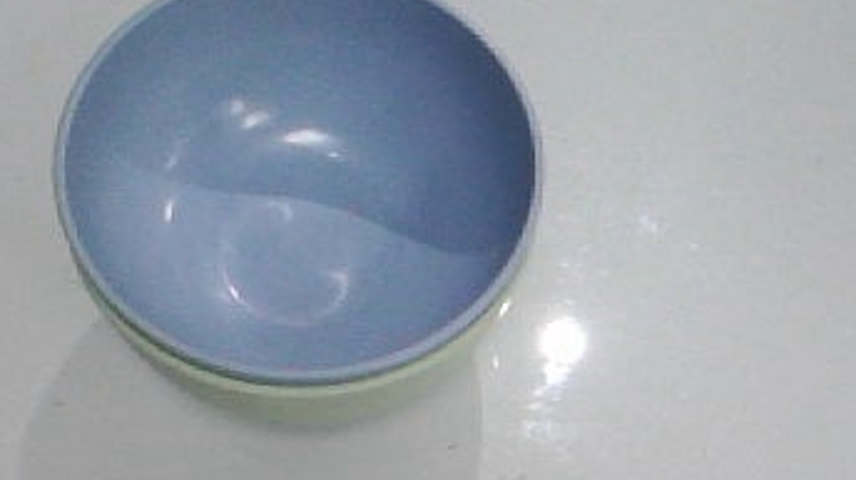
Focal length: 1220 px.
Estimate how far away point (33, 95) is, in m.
0.448
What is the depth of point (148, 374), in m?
0.390
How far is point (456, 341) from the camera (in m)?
0.328
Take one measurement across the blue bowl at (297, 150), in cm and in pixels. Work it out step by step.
True size ≈ 13.4 cm
Edges: (57, 195), (536, 155)
Apparent size = √((536 - 57)² + (195 - 155)²) = 481 px
